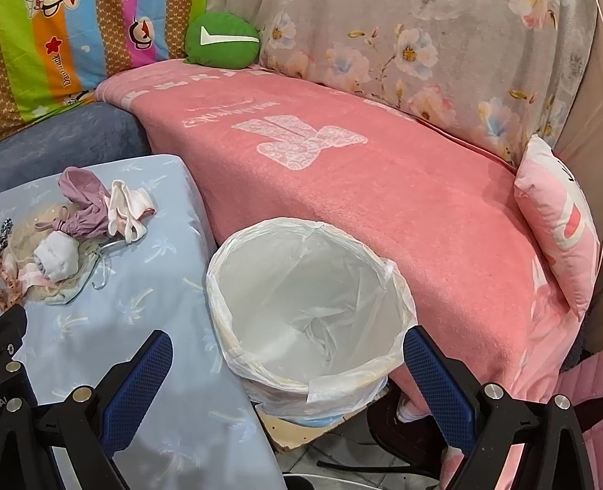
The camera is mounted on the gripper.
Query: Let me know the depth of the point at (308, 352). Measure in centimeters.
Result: ~52 cm.
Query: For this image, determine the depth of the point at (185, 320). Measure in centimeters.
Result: ~29 cm.
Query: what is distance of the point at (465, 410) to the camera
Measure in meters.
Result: ~0.06 m.
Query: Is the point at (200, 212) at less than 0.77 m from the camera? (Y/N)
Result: Y.
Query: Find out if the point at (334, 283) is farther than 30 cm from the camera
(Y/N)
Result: Y.
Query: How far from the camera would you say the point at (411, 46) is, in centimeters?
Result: ~71 cm.
